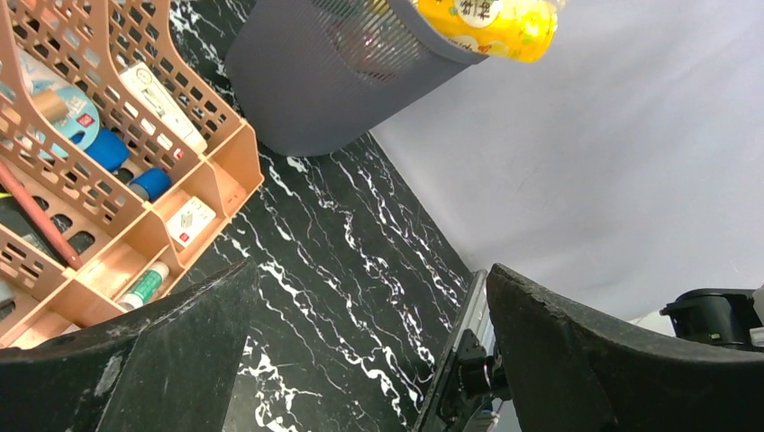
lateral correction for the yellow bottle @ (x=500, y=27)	13.7 centimeters right
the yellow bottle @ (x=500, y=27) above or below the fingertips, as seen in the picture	above
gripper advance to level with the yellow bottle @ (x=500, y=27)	35.5 centimeters
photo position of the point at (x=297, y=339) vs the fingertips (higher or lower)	lower
